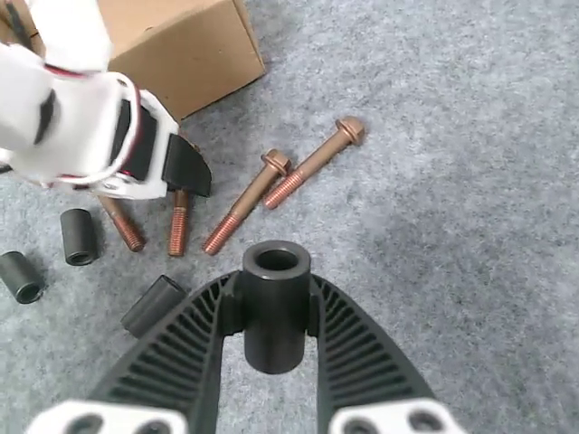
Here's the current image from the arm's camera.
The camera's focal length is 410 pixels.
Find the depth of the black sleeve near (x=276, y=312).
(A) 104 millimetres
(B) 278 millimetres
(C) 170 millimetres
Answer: (A) 104 millimetres
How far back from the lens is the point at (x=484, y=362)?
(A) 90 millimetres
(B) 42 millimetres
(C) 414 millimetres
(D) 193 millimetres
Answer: (D) 193 millimetres
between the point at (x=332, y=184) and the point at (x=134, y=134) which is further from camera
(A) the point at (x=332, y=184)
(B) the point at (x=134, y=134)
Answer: (A) the point at (x=332, y=184)
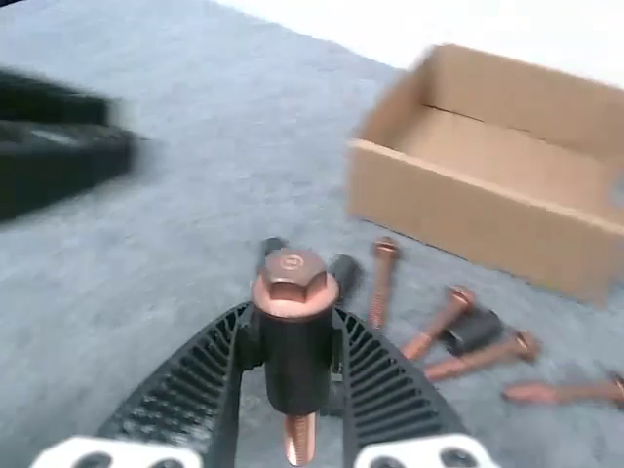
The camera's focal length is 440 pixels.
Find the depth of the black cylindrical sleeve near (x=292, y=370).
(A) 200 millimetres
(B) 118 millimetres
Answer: (B) 118 millimetres
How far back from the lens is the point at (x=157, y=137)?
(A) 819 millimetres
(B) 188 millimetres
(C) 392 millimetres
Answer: (C) 392 millimetres
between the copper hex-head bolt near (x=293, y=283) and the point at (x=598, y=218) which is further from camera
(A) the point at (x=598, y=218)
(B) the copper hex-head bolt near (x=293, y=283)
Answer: (A) the point at (x=598, y=218)
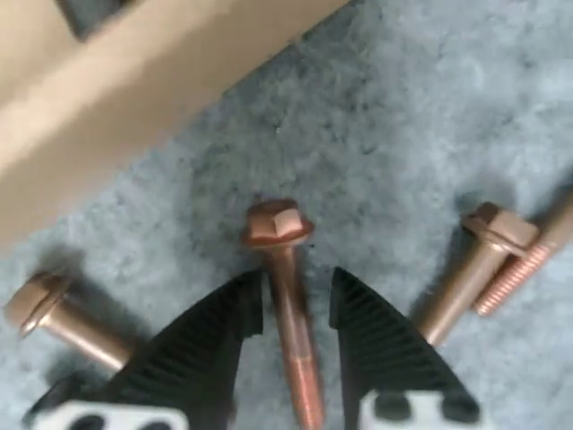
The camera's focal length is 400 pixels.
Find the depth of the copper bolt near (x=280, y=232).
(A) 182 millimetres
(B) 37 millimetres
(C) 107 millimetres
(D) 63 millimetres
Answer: (C) 107 millimetres
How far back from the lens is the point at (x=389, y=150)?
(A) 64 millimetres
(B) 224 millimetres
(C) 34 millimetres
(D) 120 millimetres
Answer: (D) 120 millimetres
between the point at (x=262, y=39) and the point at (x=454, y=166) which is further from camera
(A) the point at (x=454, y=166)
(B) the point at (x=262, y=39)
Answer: (A) the point at (x=454, y=166)
